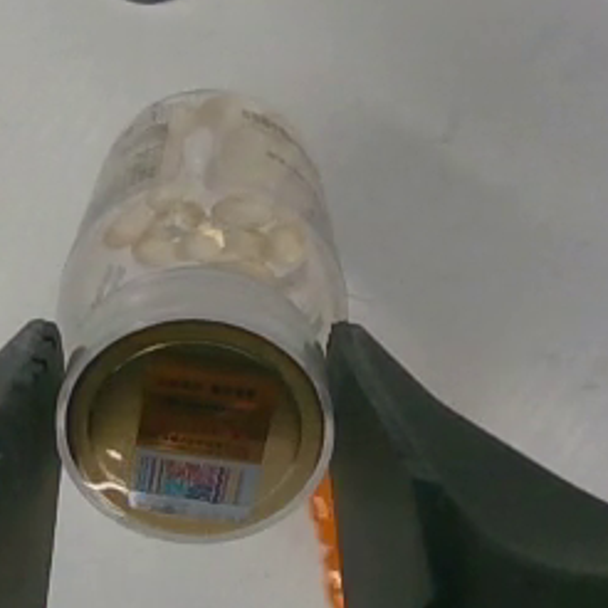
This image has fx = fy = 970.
object width the bottle at pixel 201,297 (cm) = 4.4
camera-to-bottle at pixel 201,297 distance (cm) = 13.3
